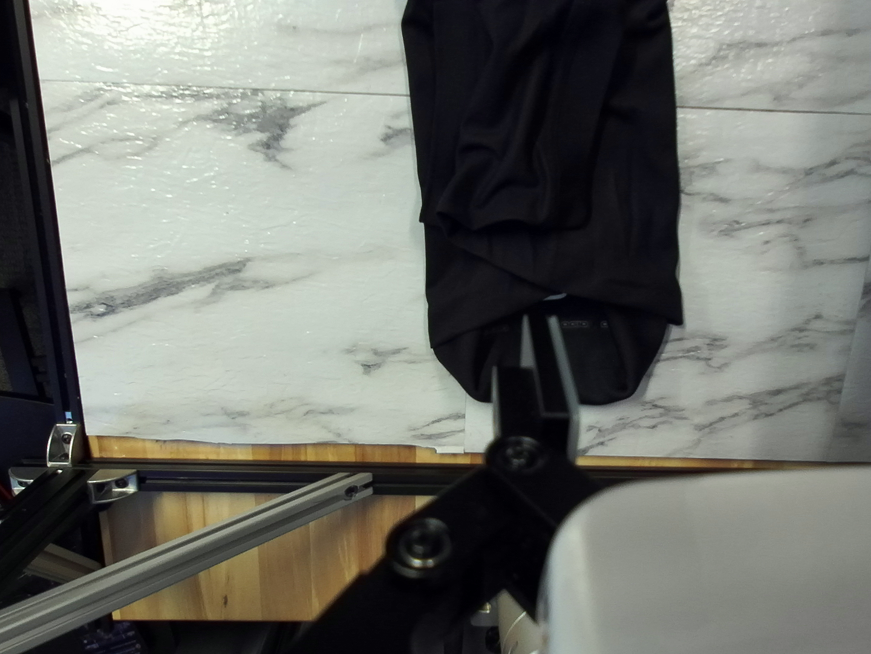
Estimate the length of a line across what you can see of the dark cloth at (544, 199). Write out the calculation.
Physical span ≈ 18.6 cm
Opposite edges: (422, 205), (678, 194)
Span in the image = sqrt((678 - 422)^2 + (205 - 194)^2) = 256 px
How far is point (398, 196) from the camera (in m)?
0.471
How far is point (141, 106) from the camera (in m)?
0.449
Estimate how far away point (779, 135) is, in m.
0.466
